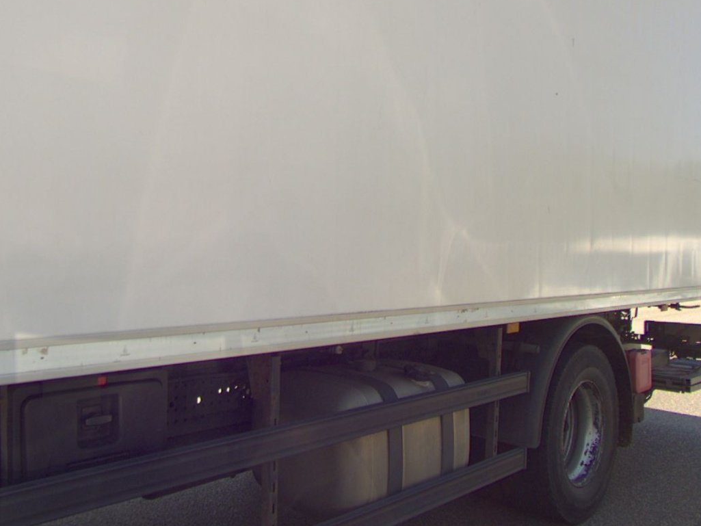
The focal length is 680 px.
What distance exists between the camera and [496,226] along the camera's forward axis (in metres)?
3.24

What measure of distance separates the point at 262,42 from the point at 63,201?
74 cm

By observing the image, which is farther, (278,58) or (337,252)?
(337,252)

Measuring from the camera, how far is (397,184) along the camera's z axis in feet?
8.81

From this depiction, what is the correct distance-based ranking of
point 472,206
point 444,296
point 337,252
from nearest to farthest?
point 337,252 < point 444,296 < point 472,206

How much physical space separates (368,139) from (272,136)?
0.63 m

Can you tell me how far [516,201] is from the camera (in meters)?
3.37

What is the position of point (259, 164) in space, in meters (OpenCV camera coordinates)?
(-0.29, -0.30, 2.12)

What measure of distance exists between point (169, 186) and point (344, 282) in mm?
909

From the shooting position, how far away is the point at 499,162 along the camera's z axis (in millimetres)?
3258

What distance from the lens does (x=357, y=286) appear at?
247 cm

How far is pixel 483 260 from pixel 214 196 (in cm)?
164

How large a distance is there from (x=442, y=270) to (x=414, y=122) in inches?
23.7

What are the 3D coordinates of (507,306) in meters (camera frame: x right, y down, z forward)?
(0.71, 0.19, 3.32)

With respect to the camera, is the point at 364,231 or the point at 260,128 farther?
the point at 364,231

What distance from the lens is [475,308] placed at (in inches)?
124

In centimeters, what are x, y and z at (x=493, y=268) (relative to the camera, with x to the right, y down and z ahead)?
(63, 2, 321)

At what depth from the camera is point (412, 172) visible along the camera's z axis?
9.04ft

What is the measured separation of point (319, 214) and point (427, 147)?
814 millimetres

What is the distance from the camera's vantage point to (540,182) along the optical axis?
11.6ft

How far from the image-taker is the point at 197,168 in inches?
69.4

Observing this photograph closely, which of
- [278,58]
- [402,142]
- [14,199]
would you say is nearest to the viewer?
[14,199]
